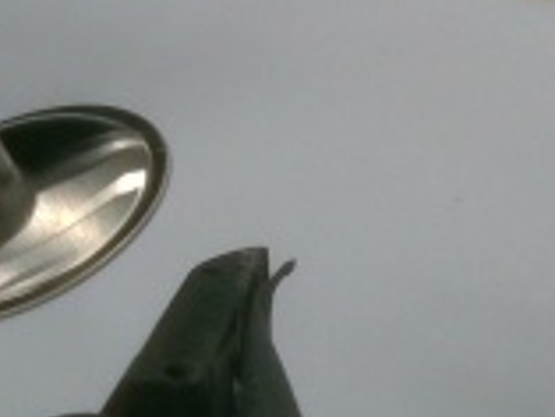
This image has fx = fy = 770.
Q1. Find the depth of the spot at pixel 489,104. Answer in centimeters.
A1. 35 cm

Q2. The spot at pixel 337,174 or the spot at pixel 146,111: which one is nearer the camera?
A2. the spot at pixel 337,174

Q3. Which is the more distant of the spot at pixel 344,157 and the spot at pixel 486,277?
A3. the spot at pixel 344,157

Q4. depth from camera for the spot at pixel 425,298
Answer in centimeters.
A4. 27 cm

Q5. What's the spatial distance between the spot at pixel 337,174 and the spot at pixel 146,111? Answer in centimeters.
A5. 12 cm

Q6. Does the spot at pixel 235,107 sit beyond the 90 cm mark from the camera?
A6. no

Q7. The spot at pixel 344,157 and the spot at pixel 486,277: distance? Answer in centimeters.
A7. 10 cm

